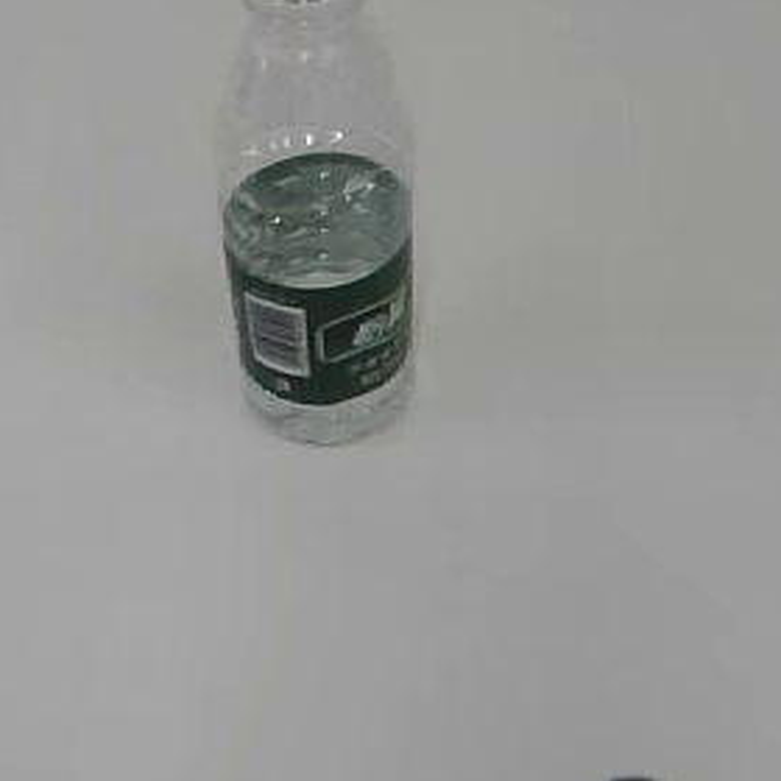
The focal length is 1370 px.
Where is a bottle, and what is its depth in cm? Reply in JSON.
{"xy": [313, 124], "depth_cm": 38.3}
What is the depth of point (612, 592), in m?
0.421
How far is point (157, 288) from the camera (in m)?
0.517
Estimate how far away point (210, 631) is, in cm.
42.5
